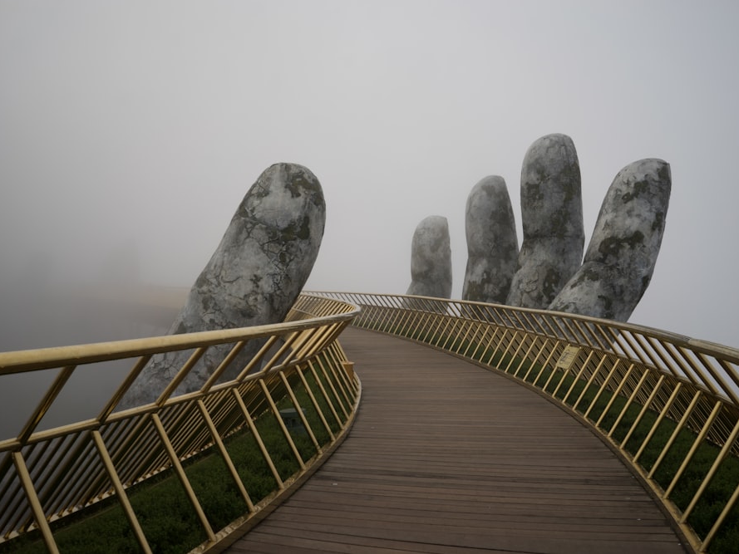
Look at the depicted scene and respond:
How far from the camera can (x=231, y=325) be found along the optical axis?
31.2ft

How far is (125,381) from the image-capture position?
96.0 inches

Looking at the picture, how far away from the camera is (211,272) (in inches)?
394

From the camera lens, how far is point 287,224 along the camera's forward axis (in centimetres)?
1016

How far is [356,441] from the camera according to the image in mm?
5570

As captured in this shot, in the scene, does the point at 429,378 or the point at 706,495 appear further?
the point at 429,378

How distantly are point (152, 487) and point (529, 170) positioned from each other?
45.1ft

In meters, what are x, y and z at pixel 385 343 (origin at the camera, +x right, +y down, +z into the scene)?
(0.44, 1.82, 14.81)

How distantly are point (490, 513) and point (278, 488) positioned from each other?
5.07 ft

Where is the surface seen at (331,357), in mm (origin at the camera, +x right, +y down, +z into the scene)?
(-497, 1053, 7078)

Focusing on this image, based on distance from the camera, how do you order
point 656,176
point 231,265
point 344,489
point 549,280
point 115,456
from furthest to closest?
point 549,280
point 656,176
point 231,265
point 344,489
point 115,456

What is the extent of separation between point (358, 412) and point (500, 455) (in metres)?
2.31

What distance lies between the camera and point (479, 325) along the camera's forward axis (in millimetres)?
11539

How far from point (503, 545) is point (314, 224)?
8.01 meters

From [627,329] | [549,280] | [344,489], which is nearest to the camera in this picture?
[344,489]

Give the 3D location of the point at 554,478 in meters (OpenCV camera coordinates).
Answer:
(1.53, 1.67, 4.45)

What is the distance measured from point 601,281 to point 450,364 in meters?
4.13

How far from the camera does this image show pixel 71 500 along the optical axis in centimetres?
394

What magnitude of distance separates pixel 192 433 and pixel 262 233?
19.5 ft

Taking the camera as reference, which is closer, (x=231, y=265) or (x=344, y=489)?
(x=344, y=489)

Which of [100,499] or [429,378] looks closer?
[100,499]

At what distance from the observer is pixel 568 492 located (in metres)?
4.11

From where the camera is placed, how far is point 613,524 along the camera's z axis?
354cm
